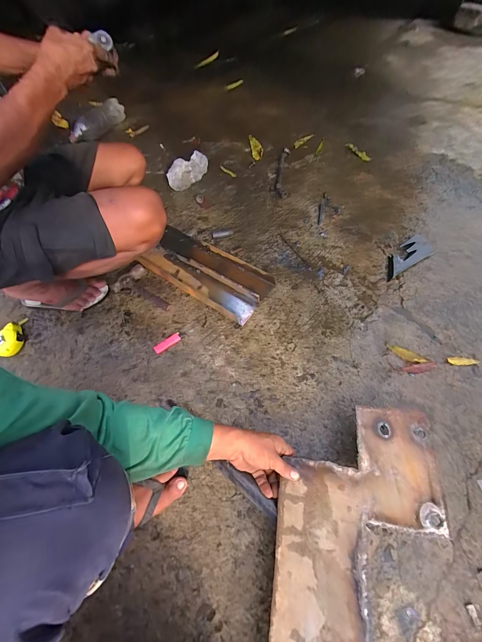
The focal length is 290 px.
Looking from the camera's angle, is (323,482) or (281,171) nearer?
(323,482)

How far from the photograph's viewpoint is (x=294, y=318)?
745 millimetres

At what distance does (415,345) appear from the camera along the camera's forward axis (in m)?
0.698

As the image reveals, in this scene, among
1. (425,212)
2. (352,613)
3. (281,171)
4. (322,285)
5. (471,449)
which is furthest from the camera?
(281,171)

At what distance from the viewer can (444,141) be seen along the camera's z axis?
3.984 feet

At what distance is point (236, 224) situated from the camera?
96.1 cm

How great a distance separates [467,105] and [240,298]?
1582 millimetres

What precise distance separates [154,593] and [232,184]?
1.142m

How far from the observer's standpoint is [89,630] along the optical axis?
48.6 centimetres

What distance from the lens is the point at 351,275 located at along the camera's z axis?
818 millimetres

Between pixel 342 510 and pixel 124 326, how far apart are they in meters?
0.640

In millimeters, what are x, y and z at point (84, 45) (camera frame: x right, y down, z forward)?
(-290, -510, 536)

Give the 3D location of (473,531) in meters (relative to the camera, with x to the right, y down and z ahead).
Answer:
(0.403, 0.366, 0.502)

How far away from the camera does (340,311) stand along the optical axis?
753 millimetres

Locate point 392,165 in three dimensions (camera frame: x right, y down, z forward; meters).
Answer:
(0.580, -0.596, 1.107)

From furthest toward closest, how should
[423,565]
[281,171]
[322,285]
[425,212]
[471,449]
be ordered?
[281,171]
[425,212]
[322,285]
[471,449]
[423,565]

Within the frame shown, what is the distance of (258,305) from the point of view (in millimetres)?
762

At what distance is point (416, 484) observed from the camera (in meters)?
0.477

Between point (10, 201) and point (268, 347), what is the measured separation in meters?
0.645

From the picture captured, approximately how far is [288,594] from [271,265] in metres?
0.707

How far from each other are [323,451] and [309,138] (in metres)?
1.240

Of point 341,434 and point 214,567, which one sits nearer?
point 214,567

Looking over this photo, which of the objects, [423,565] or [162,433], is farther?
[423,565]
